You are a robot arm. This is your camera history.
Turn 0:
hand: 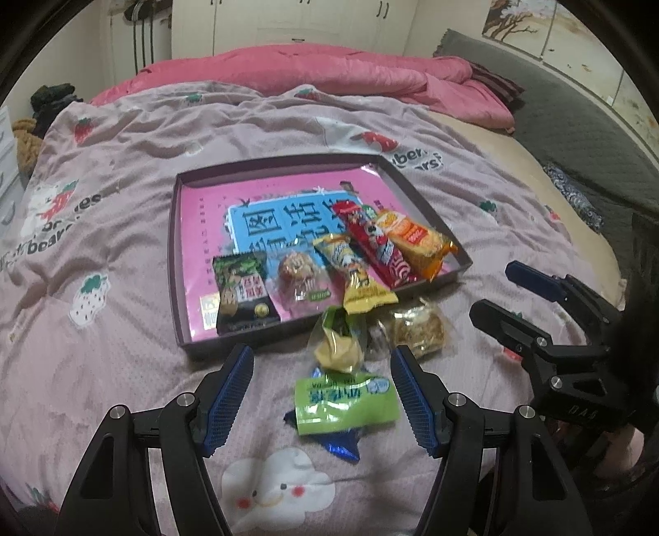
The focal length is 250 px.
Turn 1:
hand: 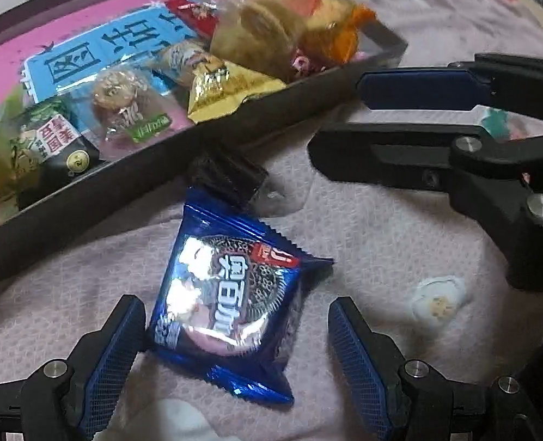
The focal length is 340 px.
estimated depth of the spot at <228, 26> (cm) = 15
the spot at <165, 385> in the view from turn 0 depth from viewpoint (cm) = 16
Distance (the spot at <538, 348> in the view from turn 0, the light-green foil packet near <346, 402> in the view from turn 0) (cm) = 13
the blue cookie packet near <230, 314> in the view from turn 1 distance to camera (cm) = 12
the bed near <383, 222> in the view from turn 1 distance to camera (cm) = 17
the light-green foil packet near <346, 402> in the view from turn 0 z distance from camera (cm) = 16
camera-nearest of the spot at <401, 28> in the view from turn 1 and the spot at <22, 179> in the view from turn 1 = spot at <22, 179> in the view from turn 1
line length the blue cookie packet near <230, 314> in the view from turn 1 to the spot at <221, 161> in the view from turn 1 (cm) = 7
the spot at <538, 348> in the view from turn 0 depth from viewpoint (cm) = 9
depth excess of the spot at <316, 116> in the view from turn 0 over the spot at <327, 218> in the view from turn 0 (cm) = 13
